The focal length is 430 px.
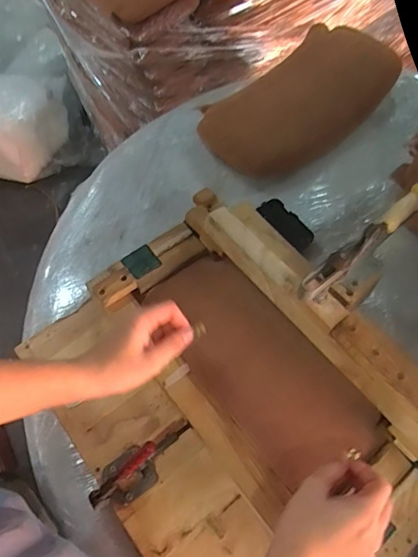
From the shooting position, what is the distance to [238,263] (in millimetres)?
618

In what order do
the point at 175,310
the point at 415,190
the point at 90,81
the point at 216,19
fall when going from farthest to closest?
the point at 90,81
the point at 216,19
the point at 415,190
the point at 175,310

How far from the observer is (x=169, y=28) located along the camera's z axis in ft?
3.097

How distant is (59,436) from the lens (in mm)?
611

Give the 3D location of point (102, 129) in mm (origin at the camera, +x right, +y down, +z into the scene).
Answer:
(-345, -480, 1393)

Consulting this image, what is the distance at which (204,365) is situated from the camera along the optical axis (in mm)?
578

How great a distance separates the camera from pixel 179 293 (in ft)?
2.068

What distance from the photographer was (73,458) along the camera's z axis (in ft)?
1.953

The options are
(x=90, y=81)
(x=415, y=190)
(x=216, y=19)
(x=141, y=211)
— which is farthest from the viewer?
(x=90, y=81)

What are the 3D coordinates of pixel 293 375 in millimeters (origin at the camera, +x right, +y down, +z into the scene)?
(108, 124, 551)

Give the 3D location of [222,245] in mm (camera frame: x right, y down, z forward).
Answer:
(20, -48, 624)

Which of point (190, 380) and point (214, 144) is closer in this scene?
point (190, 380)

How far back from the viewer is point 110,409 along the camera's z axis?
605mm

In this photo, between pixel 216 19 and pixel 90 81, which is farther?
pixel 90 81

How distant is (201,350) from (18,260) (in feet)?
4.404

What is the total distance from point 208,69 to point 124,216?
525 mm

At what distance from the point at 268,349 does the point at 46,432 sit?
1.114 feet

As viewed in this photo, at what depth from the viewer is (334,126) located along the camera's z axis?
0.834 meters

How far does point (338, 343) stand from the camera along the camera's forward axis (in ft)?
1.722

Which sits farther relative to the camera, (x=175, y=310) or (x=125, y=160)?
(x=125, y=160)

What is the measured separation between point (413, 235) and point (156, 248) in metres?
0.438

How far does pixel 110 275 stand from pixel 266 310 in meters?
0.235

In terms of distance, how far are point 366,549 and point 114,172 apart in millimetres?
682
